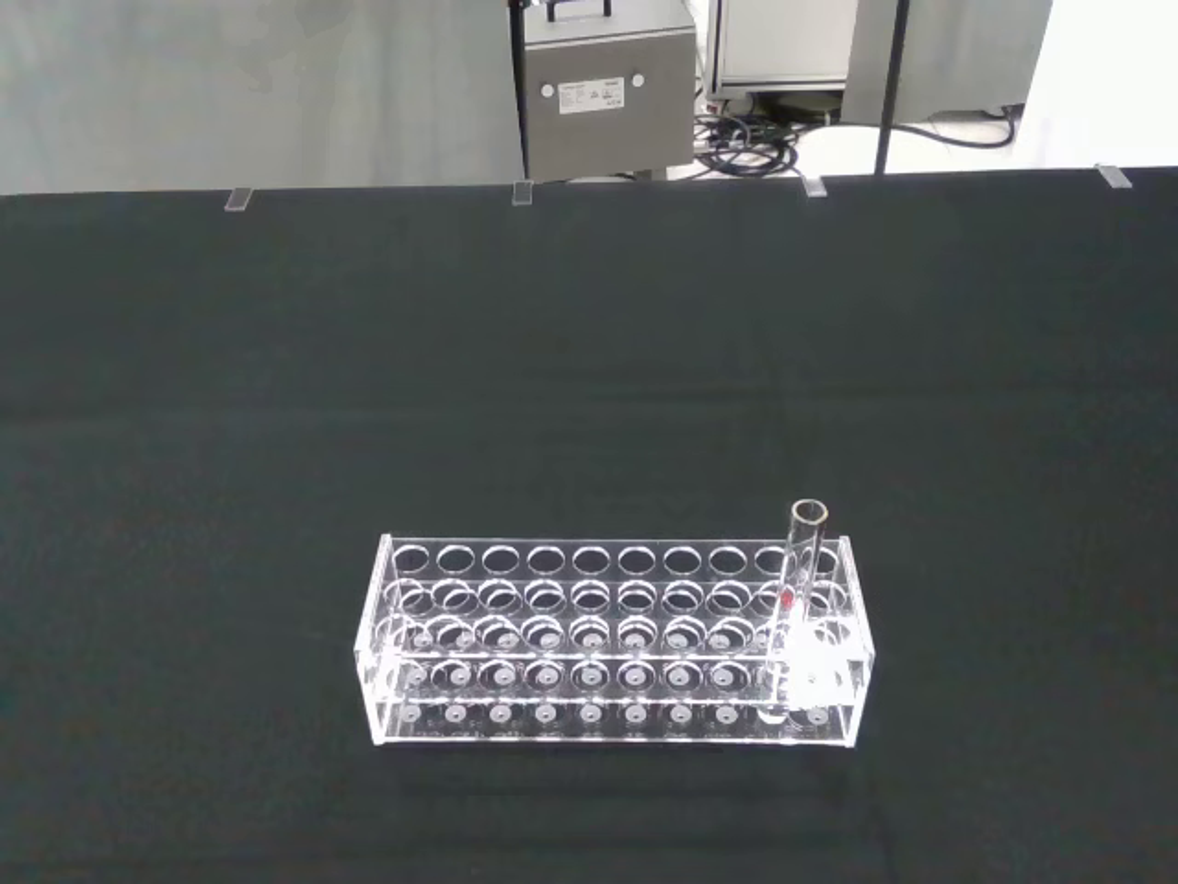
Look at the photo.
Q: Jaw opening for the rack?
a) 0.104 metres
b) 0.045 metres
c) 0.029 metres
d) 0.068 metres
A: a
Q: I'd like the real length of the rack, please.
a) 0.136 metres
b) 0.249 metres
c) 0.838 metres
d) 0.457 metres
A: b
Q: How far does the rack lie from the point of view of this shot?
a) 0.282 metres
b) 0.569 metres
A: b
Q: distance camera the tube
a) 0.533 metres
b) 0.289 metres
A: a
